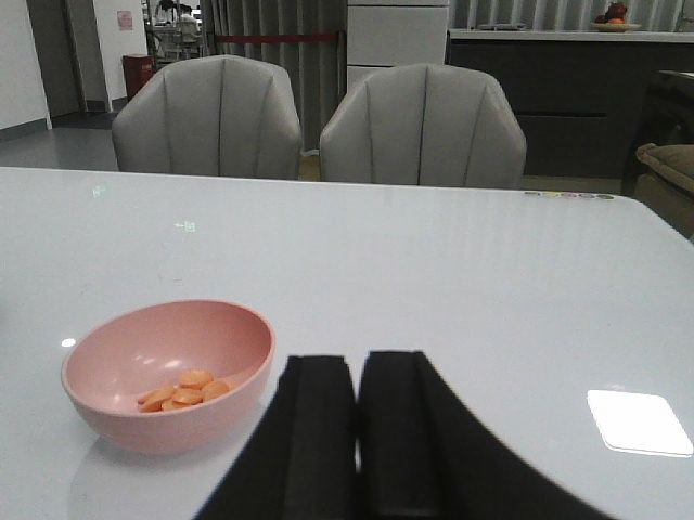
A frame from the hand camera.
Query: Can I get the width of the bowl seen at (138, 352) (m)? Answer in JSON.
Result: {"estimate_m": 0.125}
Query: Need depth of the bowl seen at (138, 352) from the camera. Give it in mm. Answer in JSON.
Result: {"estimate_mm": 405}
